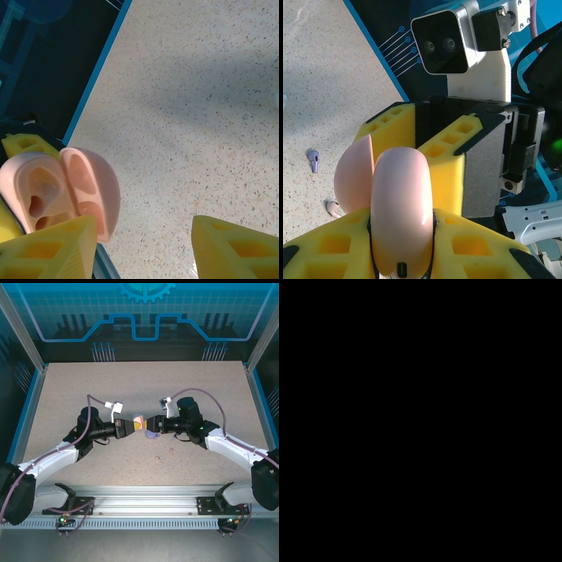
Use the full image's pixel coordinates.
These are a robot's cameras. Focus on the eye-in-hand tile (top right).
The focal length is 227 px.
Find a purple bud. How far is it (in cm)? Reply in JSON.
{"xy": [314, 161], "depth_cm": 31.3}
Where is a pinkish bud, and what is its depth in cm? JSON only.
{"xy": [333, 207], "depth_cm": 30.5}
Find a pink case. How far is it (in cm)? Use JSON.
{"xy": [400, 203], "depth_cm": 6.6}
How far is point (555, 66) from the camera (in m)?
0.171
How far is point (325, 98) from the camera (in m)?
0.404
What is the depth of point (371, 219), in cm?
7.1
